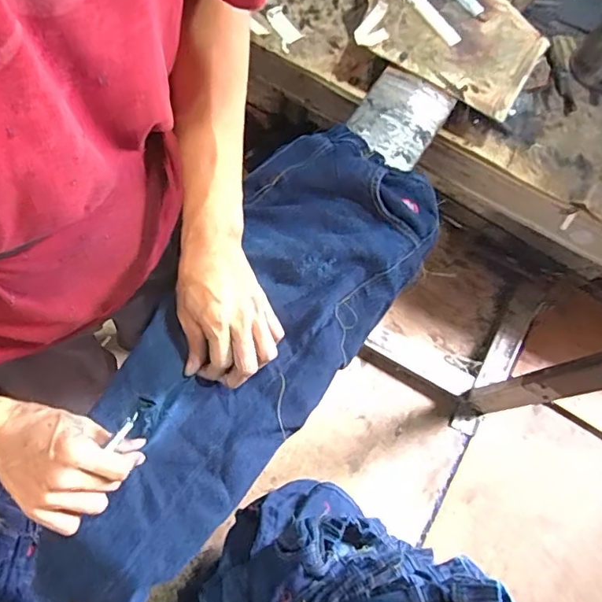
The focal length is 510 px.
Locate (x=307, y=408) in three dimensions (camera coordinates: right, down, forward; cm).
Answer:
(0.4, 10.8, 51.4)

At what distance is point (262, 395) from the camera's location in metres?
0.508

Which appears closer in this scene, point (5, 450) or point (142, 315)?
point (5, 450)

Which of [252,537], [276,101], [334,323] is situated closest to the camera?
[334,323]

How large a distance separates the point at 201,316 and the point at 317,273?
14.1cm

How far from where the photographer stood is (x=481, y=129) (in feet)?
2.352

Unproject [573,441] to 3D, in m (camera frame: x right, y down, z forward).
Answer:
(0.730, 0.385, 1.496)

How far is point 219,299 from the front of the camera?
1.507 feet

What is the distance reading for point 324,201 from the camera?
56.5 centimetres

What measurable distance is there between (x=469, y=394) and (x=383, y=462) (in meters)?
0.290

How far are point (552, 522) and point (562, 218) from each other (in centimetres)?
101.1

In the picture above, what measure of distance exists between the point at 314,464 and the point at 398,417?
268 mm

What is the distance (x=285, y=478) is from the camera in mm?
1355

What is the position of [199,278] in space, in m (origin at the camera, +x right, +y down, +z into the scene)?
(-0.096, -0.020, 0.469)

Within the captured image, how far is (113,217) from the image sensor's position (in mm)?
416

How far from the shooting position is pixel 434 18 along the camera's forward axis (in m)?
0.688

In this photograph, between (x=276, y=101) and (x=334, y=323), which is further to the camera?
(x=276, y=101)

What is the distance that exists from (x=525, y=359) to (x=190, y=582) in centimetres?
105.5

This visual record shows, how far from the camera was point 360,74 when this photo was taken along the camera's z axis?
2.404 feet

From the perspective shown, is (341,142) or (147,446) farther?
(341,142)

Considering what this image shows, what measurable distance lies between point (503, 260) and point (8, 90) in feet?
4.963

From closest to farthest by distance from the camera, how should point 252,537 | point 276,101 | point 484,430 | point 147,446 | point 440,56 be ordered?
point 147,446, point 440,56, point 276,101, point 252,537, point 484,430

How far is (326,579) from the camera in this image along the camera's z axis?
74.7cm
